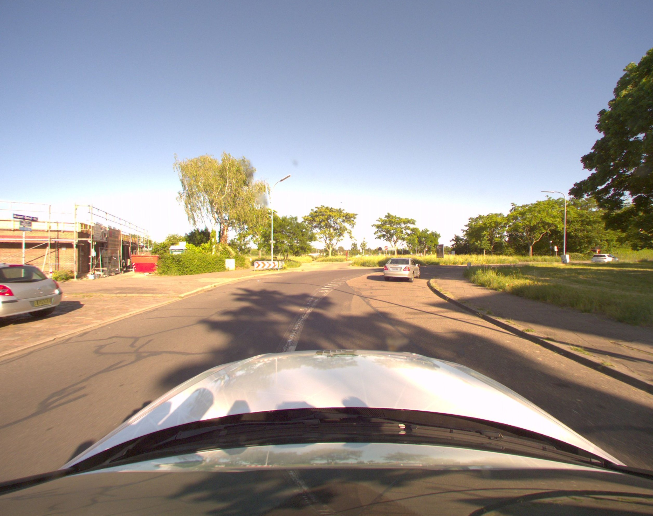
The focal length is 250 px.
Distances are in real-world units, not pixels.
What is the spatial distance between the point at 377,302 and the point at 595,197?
2042cm

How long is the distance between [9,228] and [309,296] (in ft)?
62.0

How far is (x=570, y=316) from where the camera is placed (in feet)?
18.8

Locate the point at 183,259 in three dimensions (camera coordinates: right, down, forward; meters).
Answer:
(-10.72, 0.08, 19.23)

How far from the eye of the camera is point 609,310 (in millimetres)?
5615

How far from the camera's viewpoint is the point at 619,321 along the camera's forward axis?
515 cm

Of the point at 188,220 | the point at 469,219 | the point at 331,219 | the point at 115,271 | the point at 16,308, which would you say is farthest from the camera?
the point at 469,219

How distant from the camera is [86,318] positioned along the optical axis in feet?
22.6

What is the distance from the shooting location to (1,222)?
14914 mm

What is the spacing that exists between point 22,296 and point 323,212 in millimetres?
47938

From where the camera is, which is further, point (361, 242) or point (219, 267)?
point (361, 242)

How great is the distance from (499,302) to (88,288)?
16.8 m

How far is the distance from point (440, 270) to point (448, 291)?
48.8 ft

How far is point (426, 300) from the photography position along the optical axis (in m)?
8.67

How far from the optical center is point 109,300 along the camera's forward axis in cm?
966

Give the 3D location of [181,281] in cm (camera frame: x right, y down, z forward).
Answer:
(-842, 135, 1486)

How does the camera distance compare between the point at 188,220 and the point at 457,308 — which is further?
the point at 188,220

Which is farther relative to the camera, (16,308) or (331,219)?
(331,219)

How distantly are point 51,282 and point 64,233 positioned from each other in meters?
13.2

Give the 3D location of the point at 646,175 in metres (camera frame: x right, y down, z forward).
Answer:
(20.43, -5.22, 15.43)

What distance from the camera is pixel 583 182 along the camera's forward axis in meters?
17.2

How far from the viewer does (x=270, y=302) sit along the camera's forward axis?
8.27 m

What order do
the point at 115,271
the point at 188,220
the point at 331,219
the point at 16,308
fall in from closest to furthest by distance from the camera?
the point at 16,308 < the point at 115,271 < the point at 188,220 < the point at 331,219
